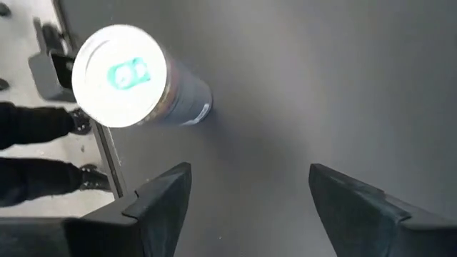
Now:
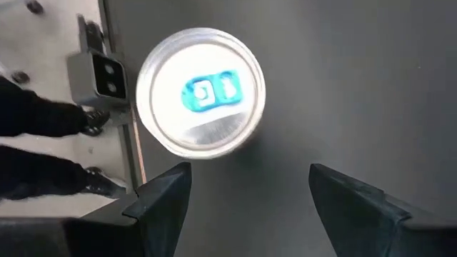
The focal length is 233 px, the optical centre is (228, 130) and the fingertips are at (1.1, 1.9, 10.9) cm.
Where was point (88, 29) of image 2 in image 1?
[44, 31]
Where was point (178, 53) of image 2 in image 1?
[101, 48]
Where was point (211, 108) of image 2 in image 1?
[129, 87]
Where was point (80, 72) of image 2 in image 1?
[43, 72]
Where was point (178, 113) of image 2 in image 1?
[107, 94]
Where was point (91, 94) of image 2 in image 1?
[57, 91]
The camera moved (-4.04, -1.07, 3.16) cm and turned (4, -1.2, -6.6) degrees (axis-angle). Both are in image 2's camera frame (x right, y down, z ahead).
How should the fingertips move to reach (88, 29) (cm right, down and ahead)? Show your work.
Match in image 1: (44, 31)
Lens distortion: small
With the camera's turn undone = (44, 31) rotated by (-4, 1.2, 6.6) degrees = (68, 32)
Parallax in x = 68 - 88 = -20 px
Pixels from centre = 68 - 228 = -160 px
Depth = (focal length × move right - pixels from centre × move ahead) / parallax = (233 × (-4.04) - (-160) × 3.16) / (-20) = (-941.32 - (-505.6)) / (-20) = -435.72 / (-20) = 21.8 cm
Right of the camera ≈ -13.3 cm
Down from the camera ≈ -9.5 cm
Offset = (right, down, depth) - fingertips = (-13.3, -9.5, 21.8) - (1.1, 1.9, 10.9) = (-14.4, -11.4, 10.9) cm
If I closed now, would that point be between the fingertips? no
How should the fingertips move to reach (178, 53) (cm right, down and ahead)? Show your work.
Match in image 1: (101, 48)
Lens distortion: small
With the camera's turn undone = (101, 48) rotated by (-4, 1.2, 6.6) degrees = (119, 53)
Parallax in x = 119 - 178 = -59 px
Pixels from centre = 119 - 228 = -109 px
Depth = (focal length × move right - pixels from centre × move ahead) / parallax = (233 × (-4.04) - (-109) × 3.16) / (-59) = (-941.32 - (-344.44)) / (-59) = -596.88 / (-59) = 10.1 cm
Right of the camera = (x - centre x) × depth / focal length = (178 - 228) × 10.1 / 233 = -2.2 cm
Down from the camera = (y - centre y) × depth / focal length = (53 - 130) × 10.1 / 233 = -3.3 cm
Offset = (right, down, depth) - fingertips = (-2.2, -3.3, 10.1) - (1.1, 1.9, 10.9) = (-3.3, -5.2, -0.8) cm
If I closed now, would that point be between the fingertips? no
